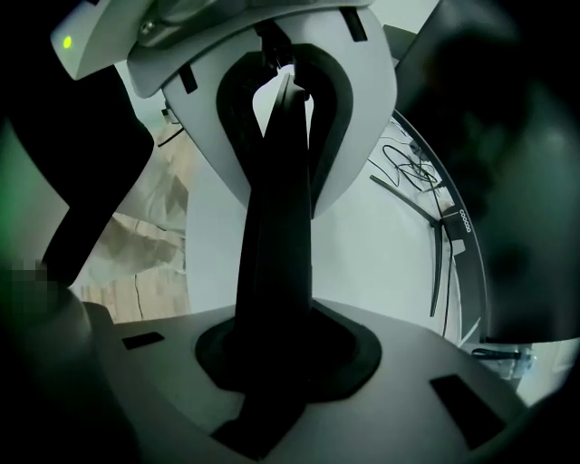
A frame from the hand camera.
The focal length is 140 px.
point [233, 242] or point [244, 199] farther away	Point [233, 242]
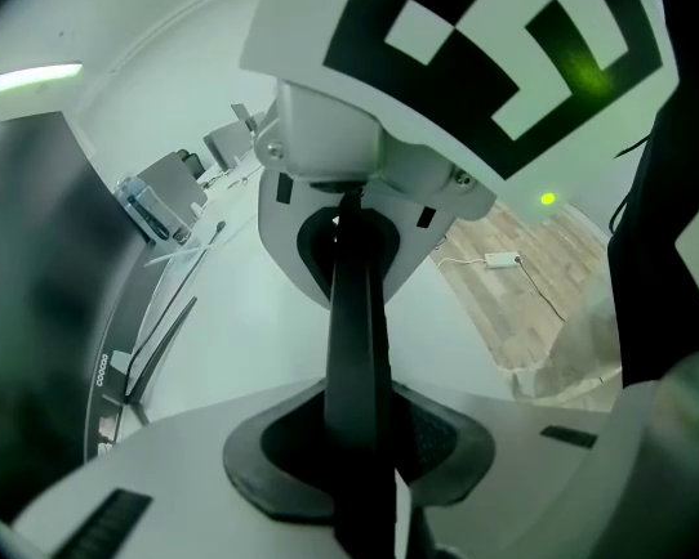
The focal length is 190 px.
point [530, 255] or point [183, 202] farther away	Point [530, 255]
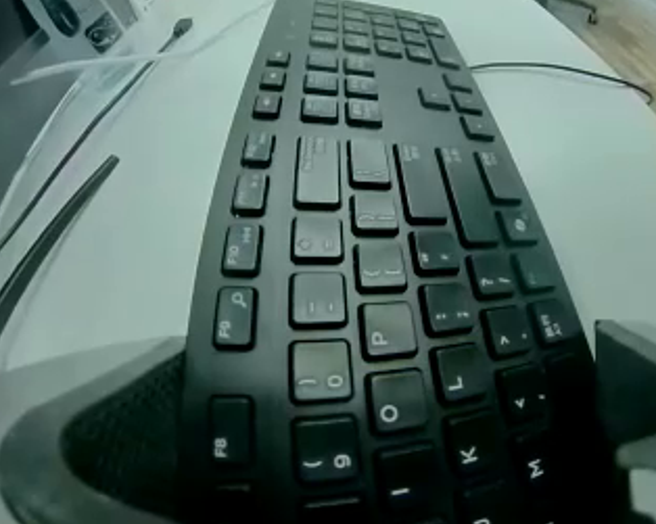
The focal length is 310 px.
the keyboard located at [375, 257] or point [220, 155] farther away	Point [220, 155]
